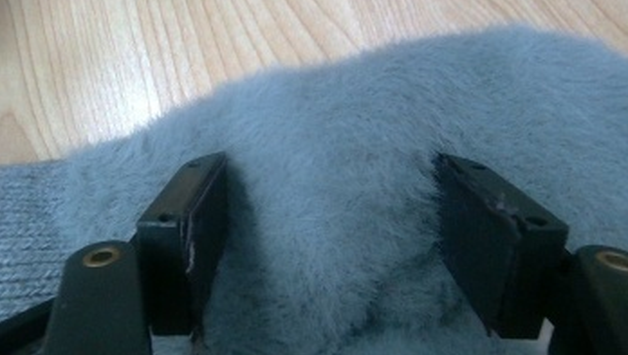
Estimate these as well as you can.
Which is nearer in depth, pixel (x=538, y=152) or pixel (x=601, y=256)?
pixel (x=601, y=256)

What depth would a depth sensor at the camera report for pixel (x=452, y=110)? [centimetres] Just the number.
10.8

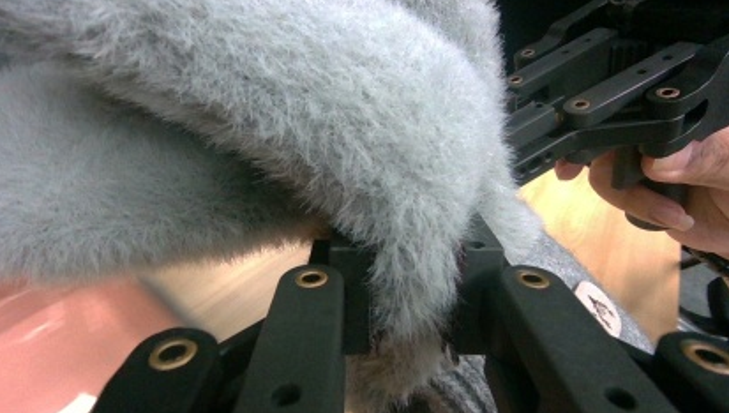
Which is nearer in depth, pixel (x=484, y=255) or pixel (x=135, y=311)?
pixel (x=484, y=255)

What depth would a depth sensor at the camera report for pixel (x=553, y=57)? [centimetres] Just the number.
14.9

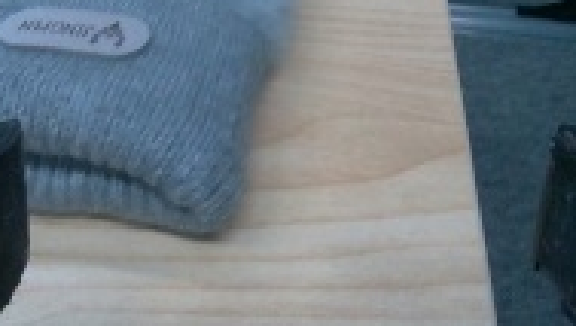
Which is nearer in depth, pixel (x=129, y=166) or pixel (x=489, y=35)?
pixel (x=129, y=166)

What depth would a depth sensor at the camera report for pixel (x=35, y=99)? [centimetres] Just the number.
13.8

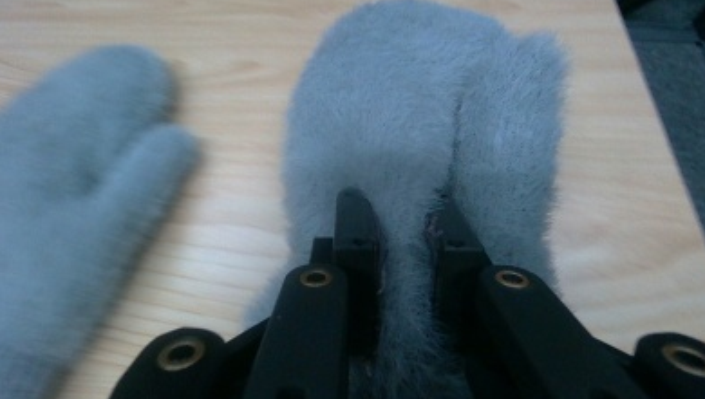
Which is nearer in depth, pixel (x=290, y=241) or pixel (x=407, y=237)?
pixel (x=407, y=237)

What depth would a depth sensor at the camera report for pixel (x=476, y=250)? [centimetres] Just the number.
7.4

